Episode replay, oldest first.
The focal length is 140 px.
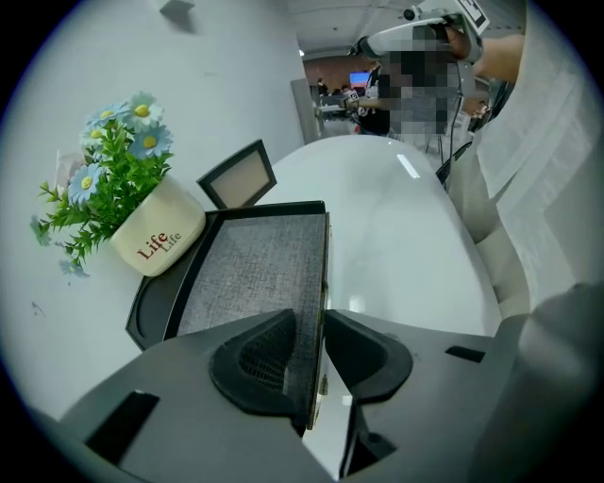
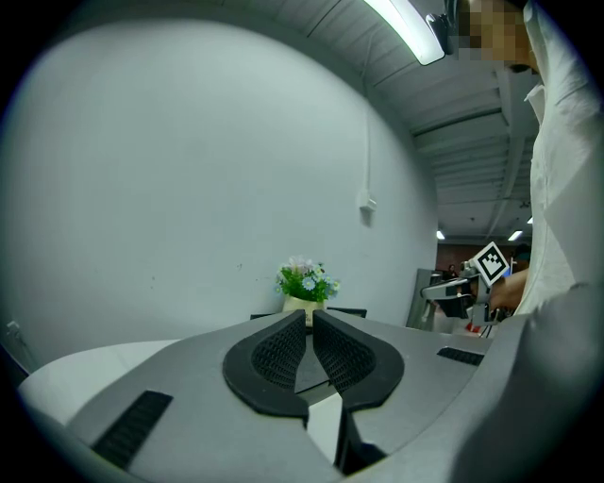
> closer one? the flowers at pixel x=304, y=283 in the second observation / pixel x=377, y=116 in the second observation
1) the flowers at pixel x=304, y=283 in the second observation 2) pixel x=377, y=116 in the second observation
1
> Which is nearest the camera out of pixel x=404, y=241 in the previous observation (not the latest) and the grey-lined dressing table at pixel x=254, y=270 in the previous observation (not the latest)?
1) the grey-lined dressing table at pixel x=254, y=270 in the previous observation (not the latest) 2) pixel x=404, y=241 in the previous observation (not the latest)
1
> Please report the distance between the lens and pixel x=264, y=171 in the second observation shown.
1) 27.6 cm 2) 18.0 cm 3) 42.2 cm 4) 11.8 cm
3
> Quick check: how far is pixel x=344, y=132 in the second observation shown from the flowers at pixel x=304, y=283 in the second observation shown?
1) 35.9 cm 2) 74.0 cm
2
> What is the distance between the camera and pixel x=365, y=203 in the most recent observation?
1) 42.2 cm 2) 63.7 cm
2
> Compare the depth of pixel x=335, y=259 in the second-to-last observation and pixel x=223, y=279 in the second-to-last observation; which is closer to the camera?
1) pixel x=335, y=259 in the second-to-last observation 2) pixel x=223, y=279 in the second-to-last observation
2
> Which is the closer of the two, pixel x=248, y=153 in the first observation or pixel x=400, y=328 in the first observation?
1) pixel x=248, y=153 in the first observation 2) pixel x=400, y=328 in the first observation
2
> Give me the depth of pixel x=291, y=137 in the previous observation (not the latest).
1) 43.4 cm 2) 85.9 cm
2
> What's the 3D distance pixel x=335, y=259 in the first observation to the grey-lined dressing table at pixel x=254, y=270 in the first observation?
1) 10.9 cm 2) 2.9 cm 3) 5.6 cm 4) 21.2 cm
1
